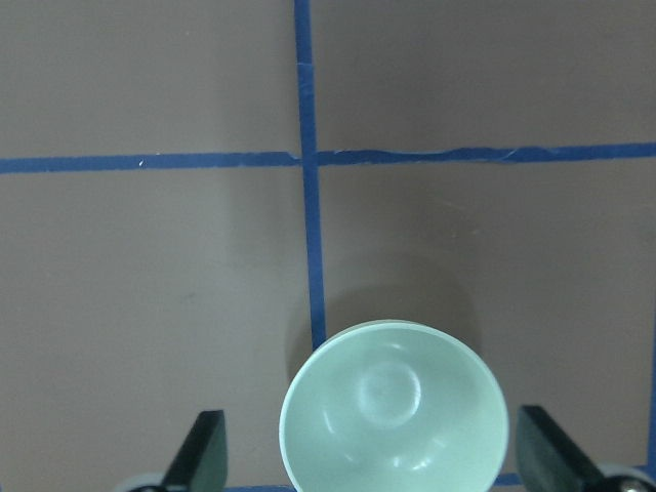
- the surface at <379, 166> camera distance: 31 cm
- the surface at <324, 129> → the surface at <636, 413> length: 30 cm
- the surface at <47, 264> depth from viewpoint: 31 cm
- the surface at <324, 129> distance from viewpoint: 30 cm
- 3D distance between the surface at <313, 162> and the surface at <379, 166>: 4 cm
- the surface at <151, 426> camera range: 33 cm
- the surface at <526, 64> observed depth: 30 cm
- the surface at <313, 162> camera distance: 31 cm
